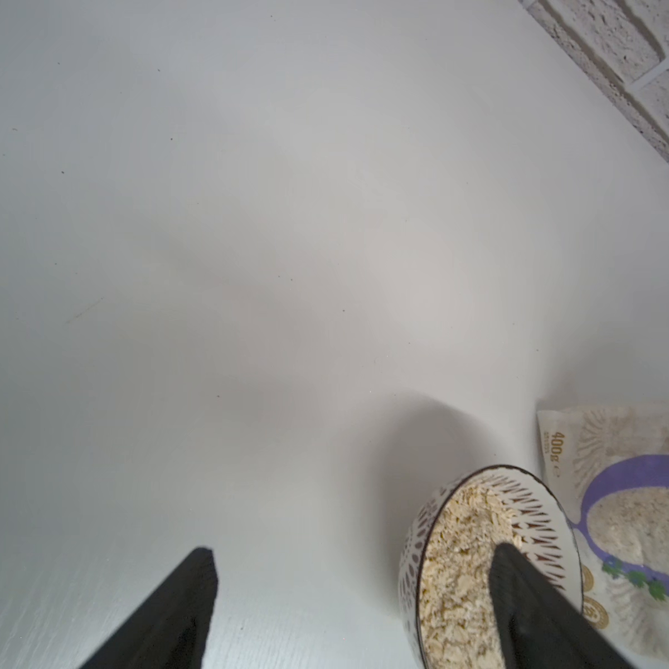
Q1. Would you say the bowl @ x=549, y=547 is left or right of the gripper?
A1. Right.

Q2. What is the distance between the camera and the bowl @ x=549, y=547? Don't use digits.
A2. Twenty-one centimetres.

